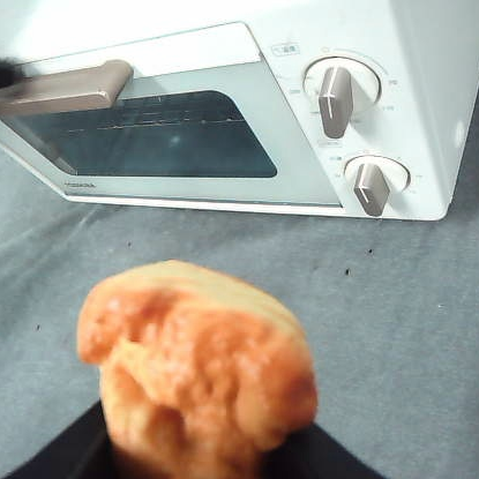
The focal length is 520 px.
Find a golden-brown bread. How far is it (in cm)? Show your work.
Pixel: (197, 382)
Edges: (103, 407), (316, 407)
Span in the image = 316 − 103 = 213 px
Actual span ≈ 3.7 cm
Depth = focal length × actual span / span in the image = 520 × 3.7 / 213 = 9.0 cm
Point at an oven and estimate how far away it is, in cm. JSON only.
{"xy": [423, 69], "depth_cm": 24.3}
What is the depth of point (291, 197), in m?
0.378
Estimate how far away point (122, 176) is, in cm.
45.4
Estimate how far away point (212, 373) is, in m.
0.084
